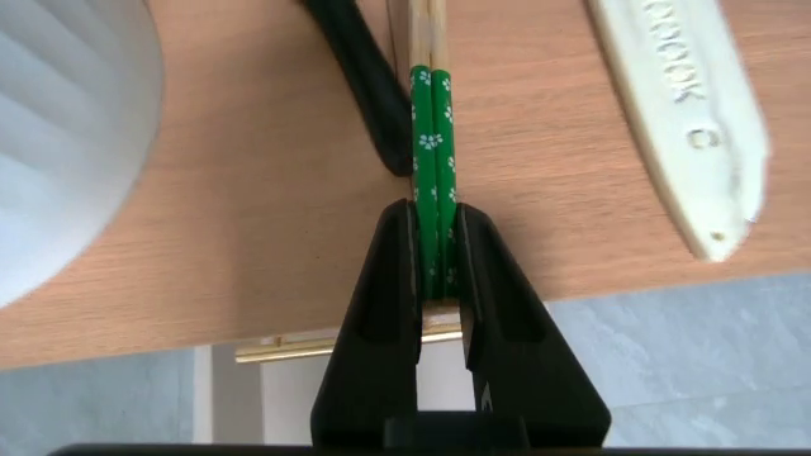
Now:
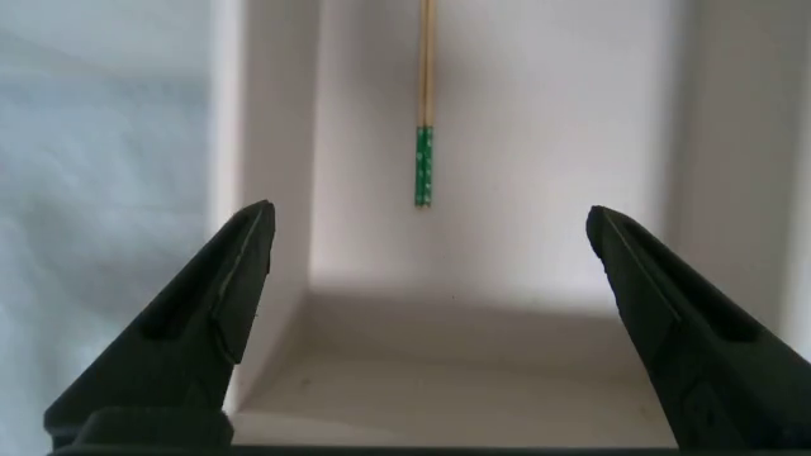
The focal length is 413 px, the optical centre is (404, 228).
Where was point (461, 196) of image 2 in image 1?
out of view
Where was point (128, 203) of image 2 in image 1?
out of view
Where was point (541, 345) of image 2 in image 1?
out of view
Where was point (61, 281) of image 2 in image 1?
out of view
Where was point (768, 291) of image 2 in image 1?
out of view
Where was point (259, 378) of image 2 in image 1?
out of view
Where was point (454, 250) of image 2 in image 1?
out of view
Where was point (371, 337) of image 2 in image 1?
out of view
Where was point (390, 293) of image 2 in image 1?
out of view
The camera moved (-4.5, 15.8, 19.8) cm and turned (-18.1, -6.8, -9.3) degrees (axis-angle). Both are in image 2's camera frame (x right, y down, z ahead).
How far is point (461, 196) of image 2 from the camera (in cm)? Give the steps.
Same point in image 1: out of view, so can't triangulate
Estimated depth ≈ 41.2 cm
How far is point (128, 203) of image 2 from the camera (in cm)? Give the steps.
Same point in image 1: out of view, so can't triangulate
Estimated depth ≈ 87.7 cm
